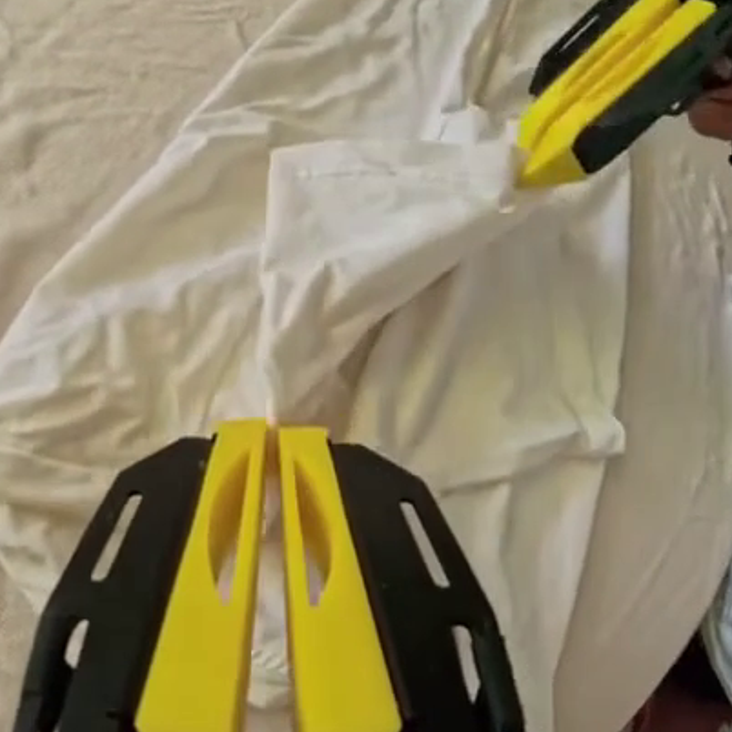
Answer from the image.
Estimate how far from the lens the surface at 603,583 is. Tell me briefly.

It's roughly 28.1 cm from the lens.

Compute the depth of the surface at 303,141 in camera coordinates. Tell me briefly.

Around 27.4 cm.

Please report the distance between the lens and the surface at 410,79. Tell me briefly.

The camera is 33.3 cm from the surface at 410,79.

